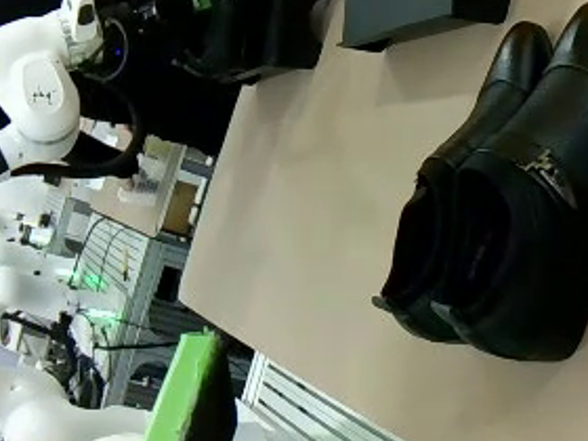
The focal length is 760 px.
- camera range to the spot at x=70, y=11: 975 mm
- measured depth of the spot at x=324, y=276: 850 mm
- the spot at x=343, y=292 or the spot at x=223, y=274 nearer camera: the spot at x=343, y=292
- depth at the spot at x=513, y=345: 481 mm
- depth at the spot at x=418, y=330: 551 mm
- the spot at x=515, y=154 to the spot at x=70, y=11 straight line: 708 mm
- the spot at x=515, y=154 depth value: 482 mm
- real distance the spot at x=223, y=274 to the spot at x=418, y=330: 599 mm
